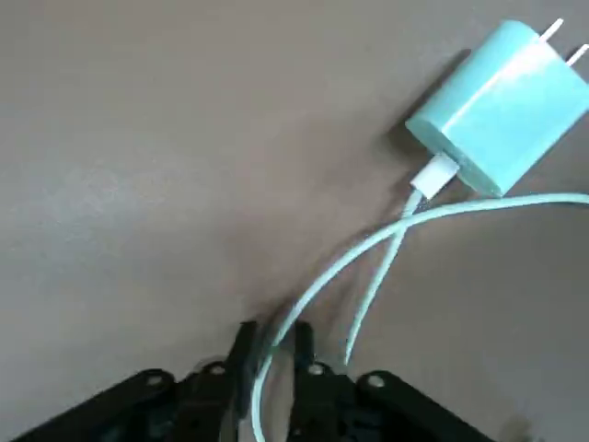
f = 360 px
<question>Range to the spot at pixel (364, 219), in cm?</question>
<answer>15.1 centimetres</answer>
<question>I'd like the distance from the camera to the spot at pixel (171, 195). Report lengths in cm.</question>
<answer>15.3 centimetres</answer>
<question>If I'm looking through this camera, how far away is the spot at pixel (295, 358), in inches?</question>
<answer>4.7 inches</answer>
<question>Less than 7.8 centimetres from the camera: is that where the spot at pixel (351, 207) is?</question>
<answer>no</answer>
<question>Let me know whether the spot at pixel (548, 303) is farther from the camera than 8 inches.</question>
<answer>no</answer>
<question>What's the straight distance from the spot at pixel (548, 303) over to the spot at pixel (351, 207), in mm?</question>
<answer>96 millimetres</answer>
